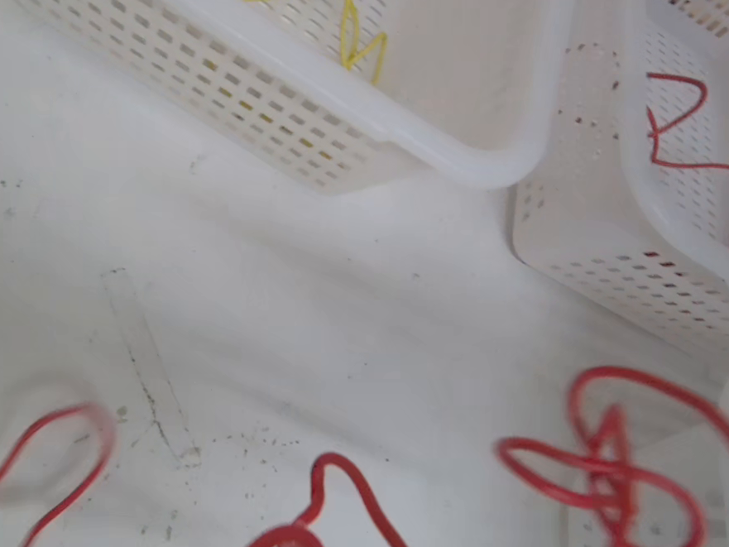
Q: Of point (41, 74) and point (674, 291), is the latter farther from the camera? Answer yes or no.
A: yes
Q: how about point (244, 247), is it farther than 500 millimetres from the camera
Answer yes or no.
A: no
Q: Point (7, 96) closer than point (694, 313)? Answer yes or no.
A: yes
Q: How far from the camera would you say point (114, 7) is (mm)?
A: ~206 millimetres
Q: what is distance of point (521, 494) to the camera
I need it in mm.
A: ~322 millimetres
